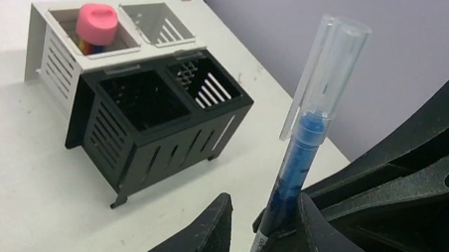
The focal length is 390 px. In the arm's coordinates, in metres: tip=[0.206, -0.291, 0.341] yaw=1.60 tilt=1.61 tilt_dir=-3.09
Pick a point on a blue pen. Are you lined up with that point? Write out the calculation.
Blue pen: pixel (340, 39)
Spot straight below the gripper: (259, 220)
Error right in the image ≈ -0.011 m (measured in the arm's xy plane; from this camera angle, the point appears right of the landing spot)
Error up in the image ≈ 0.014 m
Image right, in the arm's axes = (cos(yaw), sin(yaw)) = (cos(1.60), sin(1.60)) = (-0.029, 1.000)
Image up, in the arm's axes = (-sin(yaw), cos(yaw)) = (-1.000, -0.029)
Move = error right × image right + error up × image up = -0.011 × (-0.029, 1.000) + 0.014 × (-1.000, -0.029) = (-0.014, -0.011) m
New position = tip + move = (0.206, -0.291) + (-0.014, -0.011) = (0.192, -0.302) m
Length of the move = √((-0.014)² + (-0.011)²) = 0.018 m
Lined up (within 0.02 m)? 0.018 < 0.02, so yes
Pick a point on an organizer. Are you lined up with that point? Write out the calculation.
Organizer: pixel (132, 134)
Spot straight below the gripper: (259, 220)
Error right in the image ≈ -0.055 m
Error up in the image ≈ 0.207 m
Image right, in the arm's axes = (cos(yaw), sin(yaw)) = (cos(1.60), sin(1.60)) = (-0.029, 1.000)
Image up, in the arm's axes = (-sin(yaw), cos(yaw)) = (-1.000, -0.029)
Move = error right × image right + error up × image up = -0.055 × (-0.029, 1.000) + 0.207 × (-1.000, -0.029) = (-0.205, -0.061) m
New position = tip + move = (0.206, -0.291) + (-0.205, -0.061) = (0.001, -0.352) m
Length of the move = √((-0.205)² + (-0.061)²) = 0.214 m
Lined up (within 0.02 m)? 0.214 ≥ 0.02, so no
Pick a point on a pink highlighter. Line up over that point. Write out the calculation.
Pink highlighter: pixel (97, 24)
Spot straight below the gripper: (259, 220)
Error right in the image ≈ -0.133 m
Error up in the image ≈ 0.332 m
Image right, in the arm's axes = (cos(yaw), sin(yaw)) = (cos(1.60), sin(1.60)) = (-0.029, 1.000)
Image up, in the arm's axes = (-sin(yaw), cos(yaw)) = (-1.000, -0.029)
Move = error right × image right + error up × image up = -0.133 × (-0.029, 1.000) + 0.332 × (-1.000, -0.029) = (-0.328, -0.143) m
New position = tip + move = (0.206, -0.291) + (-0.328, -0.143) = (-0.122, -0.434) m
Length of the move = √((-0.328)² + (-0.143)²) = 0.358 m
Lined up before the move (within 0.02 m)? 0.358 ≥ 0.02, so no
